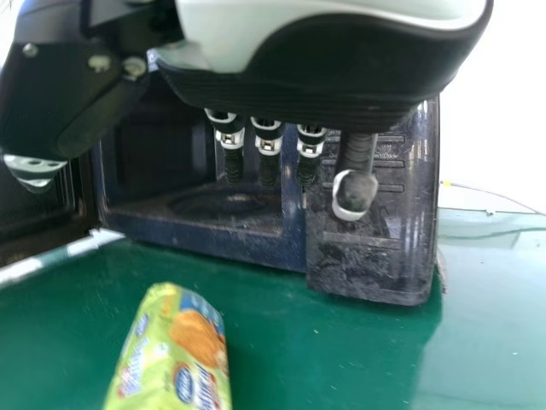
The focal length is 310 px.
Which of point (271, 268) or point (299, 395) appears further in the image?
point (271, 268)

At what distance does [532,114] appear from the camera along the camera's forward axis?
1.534 feet

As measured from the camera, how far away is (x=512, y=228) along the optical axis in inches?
16.30

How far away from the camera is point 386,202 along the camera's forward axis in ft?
0.74

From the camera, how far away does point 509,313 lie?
20.4 centimetres

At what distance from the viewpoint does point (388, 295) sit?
0.749ft

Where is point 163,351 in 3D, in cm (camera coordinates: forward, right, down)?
(12.3, -5.5, 7.6)

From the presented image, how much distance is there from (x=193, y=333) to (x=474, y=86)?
603 mm

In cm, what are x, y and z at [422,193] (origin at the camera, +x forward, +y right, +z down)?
(21.3, 9.9, 0.6)

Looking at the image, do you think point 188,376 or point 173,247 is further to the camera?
point 173,247

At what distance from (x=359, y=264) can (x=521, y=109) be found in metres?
0.50

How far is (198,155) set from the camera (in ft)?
1.76

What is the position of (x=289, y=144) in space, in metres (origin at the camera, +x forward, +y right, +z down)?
(0.271, 0.004, -0.035)

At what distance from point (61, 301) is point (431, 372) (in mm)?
319

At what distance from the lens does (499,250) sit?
334 millimetres

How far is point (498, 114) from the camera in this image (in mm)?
502

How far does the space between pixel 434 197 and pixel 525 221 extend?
38.6 cm

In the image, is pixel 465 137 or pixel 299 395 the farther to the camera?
pixel 465 137

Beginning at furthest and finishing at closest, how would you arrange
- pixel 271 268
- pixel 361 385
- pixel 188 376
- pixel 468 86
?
pixel 468 86 > pixel 271 268 > pixel 361 385 > pixel 188 376

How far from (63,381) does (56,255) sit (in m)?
0.25

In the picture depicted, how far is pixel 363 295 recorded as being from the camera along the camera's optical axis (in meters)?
0.24

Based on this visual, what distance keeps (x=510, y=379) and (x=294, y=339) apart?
0.15 m

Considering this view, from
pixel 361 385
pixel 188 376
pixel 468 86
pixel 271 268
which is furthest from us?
pixel 468 86
